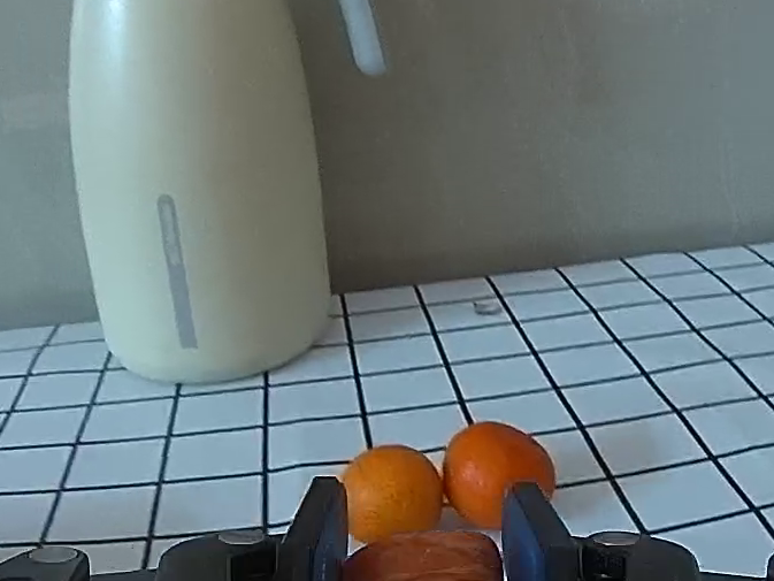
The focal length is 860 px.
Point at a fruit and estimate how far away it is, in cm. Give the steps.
Pixel: (488, 457)
Endpoints: (447, 499), (537, 443)
Size in pixels = √((537 - 447)² + (499 - 443)²) = 106 px
Actual size ≈ 3.9 cm
Depth = focal length × actual size / size in pixels = 860 × 3.9 / 106 = 31.6 cm
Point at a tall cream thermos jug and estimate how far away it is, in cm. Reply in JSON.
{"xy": [194, 157], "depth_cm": 40.2}
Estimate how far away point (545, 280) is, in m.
0.551
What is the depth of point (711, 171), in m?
0.591
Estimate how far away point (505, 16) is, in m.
0.533
